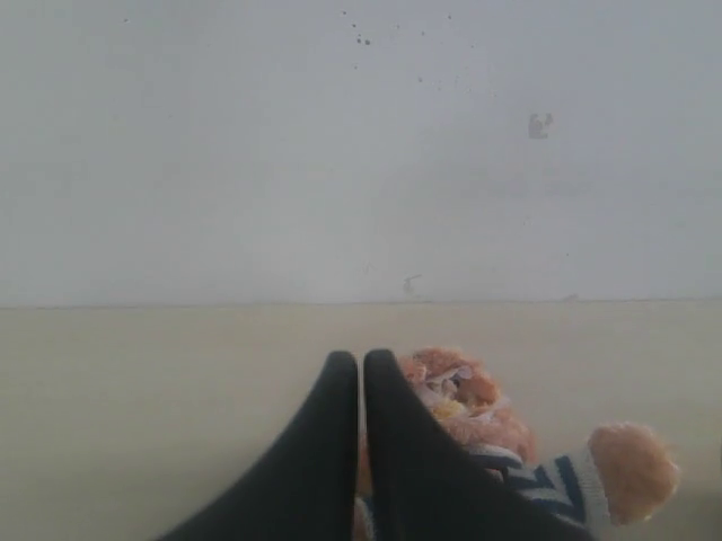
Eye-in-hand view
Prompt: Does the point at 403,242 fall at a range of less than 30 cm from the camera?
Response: No

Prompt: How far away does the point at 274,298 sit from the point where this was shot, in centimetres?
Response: 70.6 cm

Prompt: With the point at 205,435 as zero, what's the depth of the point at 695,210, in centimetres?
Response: 25.1 cm

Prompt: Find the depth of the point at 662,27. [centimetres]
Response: 62.8 cm

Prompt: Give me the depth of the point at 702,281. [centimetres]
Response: 76.4 cm

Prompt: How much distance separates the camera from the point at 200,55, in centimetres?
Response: 59.0 cm

